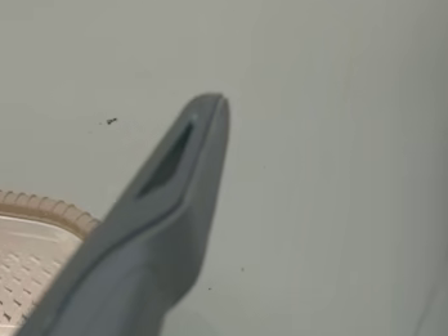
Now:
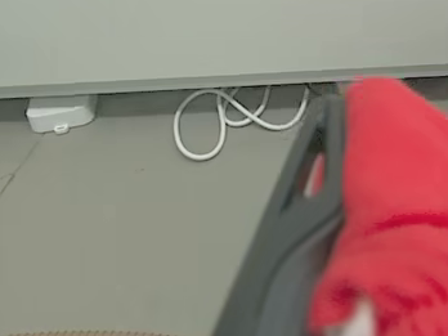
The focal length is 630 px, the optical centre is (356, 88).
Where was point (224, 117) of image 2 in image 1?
out of view
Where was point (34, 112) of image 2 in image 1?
out of view
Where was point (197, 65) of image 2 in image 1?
out of view
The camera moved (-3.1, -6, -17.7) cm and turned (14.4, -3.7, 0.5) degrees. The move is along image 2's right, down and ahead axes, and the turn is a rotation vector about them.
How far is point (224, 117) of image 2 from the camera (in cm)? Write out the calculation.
Same point in image 1: out of view, so can't triangulate
Depth by eye ≈ 92.9 cm
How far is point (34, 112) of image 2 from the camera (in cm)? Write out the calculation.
Same point in image 1: out of view, so can't triangulate
Depth by eye ≈ 93.1 cm
